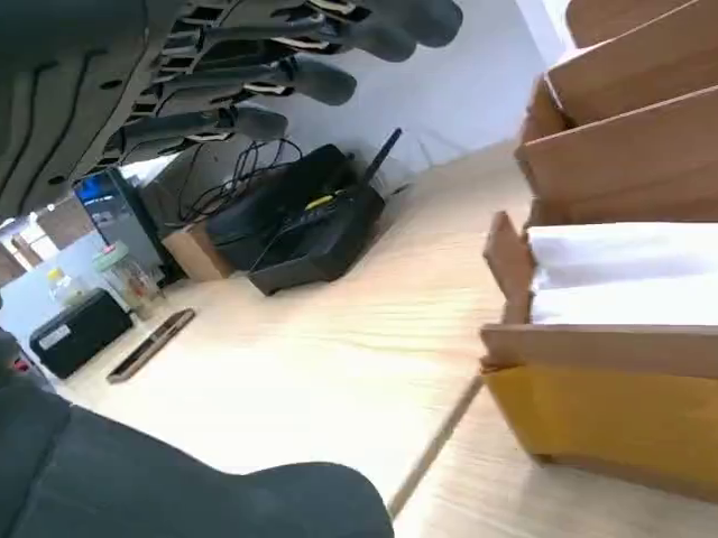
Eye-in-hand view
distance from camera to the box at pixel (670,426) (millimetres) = 144
